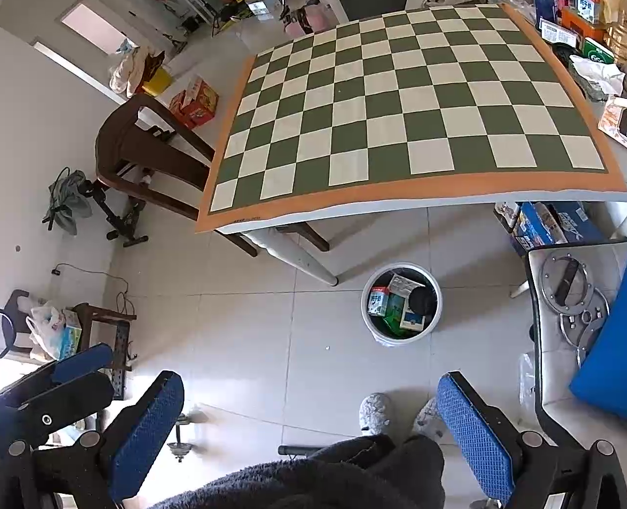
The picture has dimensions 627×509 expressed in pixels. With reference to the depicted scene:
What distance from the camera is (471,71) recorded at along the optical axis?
514mm

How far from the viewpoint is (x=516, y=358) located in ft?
2.911

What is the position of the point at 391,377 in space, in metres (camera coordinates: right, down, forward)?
(0.302, 0.467, 1.068)

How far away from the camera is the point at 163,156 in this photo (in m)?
1.038

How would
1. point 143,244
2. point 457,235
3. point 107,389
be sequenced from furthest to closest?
1. point 143,244
2. point 457,235
3. point 107,389

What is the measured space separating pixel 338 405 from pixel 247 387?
0.461 meters

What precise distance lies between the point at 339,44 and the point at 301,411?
136.1cm

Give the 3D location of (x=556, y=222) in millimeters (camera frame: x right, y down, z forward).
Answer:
(736, -122, 700)

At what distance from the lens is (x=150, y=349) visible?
1.688m

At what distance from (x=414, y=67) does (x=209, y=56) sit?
11.581 ft

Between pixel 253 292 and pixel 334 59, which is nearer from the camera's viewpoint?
pixel 334 59

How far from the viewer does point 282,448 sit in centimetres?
110.5

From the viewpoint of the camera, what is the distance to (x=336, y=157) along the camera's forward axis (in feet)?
1.881

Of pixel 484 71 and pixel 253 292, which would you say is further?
pixel 253 292

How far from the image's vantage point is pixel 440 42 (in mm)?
582

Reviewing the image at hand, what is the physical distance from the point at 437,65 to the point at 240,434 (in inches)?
62.86

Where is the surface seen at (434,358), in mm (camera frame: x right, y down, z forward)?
(460, 381, 1026)

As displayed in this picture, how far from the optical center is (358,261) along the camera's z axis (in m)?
1.295

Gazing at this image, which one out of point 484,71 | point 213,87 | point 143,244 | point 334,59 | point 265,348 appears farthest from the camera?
point 213,87

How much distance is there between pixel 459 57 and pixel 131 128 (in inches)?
42.57

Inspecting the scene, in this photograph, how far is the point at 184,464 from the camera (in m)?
1.293

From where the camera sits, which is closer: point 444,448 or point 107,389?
point 107,389

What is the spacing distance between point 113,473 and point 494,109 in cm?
67.6
